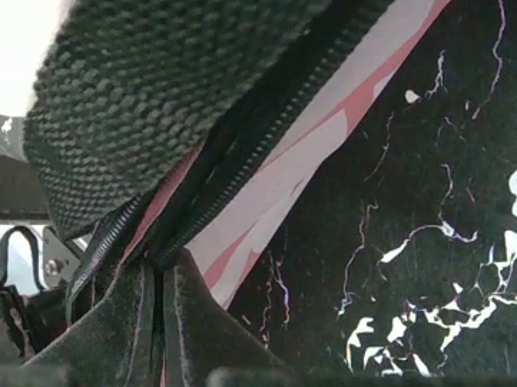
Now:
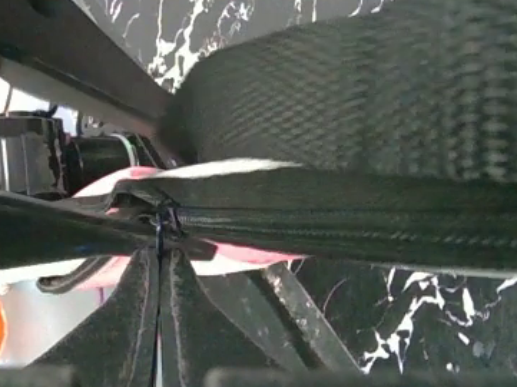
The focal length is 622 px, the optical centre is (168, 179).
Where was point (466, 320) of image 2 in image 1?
hidden
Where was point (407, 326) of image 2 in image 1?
out of view
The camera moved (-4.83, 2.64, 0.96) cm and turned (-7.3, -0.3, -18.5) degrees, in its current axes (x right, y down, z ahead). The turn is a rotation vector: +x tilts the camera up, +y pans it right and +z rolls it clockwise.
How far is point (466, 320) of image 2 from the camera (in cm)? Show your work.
Same point in image 1: hidden, so can't triangulate
Depth by eye: about 28.7 cm
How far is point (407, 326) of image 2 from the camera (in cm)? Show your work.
Same point in image 1: out of view, so can't triangulate
Depth by eye: about 31.3 cm
